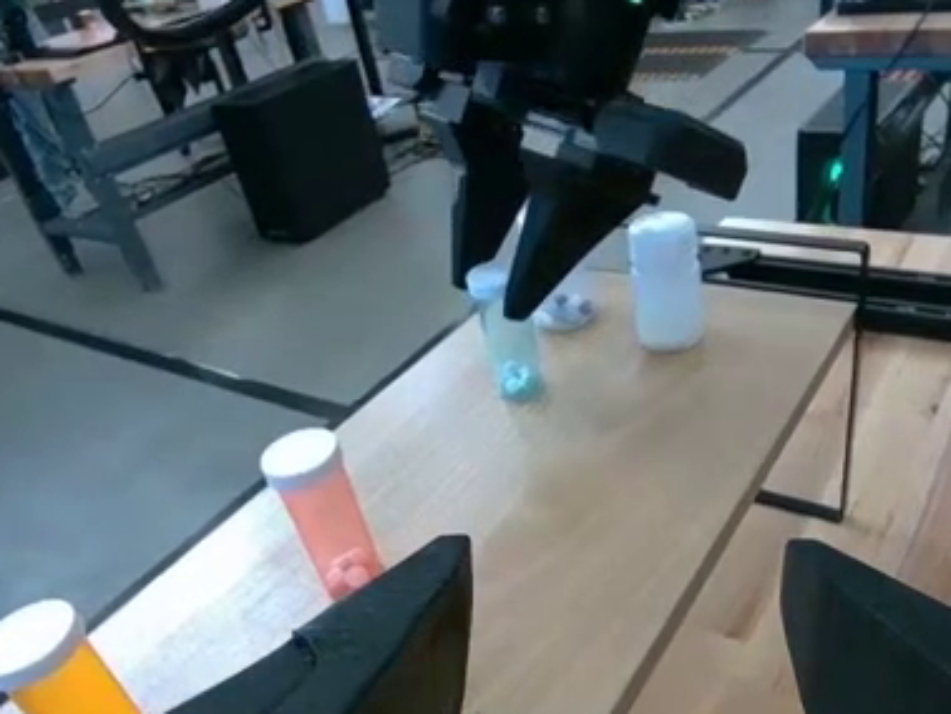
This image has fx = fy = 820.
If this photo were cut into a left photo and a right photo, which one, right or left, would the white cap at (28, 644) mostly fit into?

left

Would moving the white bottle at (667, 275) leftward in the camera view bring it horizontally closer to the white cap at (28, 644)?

yes

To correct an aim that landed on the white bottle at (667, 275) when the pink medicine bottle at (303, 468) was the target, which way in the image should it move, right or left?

left

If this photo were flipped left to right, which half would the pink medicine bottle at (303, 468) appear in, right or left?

right

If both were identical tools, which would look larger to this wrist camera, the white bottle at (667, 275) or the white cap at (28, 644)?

the white cap

